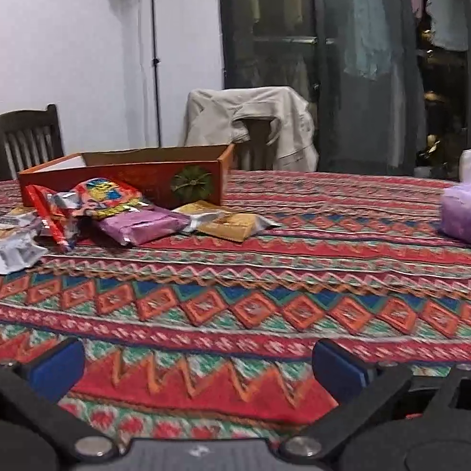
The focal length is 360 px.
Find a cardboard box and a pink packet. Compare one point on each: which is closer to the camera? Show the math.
Cardboard box: at (171, 175), depth ≈ 47.3 cm
Pink packet: at (128, 228), depth ≈ 37.0 cm
Compare the depths: 37.0 < 47.3
Closer: pink packet
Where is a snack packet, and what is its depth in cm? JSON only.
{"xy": [229, 225], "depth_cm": 38.5}
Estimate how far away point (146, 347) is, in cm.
21.5
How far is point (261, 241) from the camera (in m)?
0.371
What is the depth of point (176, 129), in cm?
198.2
